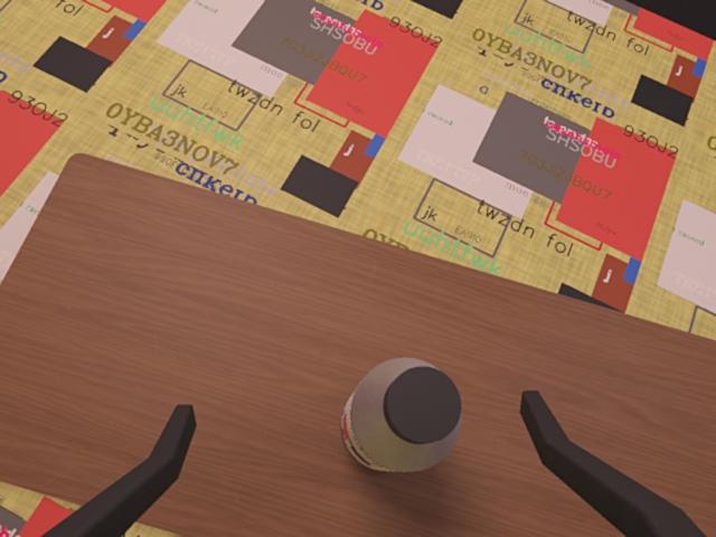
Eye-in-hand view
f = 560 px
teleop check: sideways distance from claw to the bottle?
Right by 1.8 cm.
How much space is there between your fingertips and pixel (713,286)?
33.8 cm.
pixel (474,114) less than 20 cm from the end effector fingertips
No.
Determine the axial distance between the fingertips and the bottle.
3.6 cm.
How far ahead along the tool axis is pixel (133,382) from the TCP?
13.8 cm.
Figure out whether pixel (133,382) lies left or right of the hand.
Left.
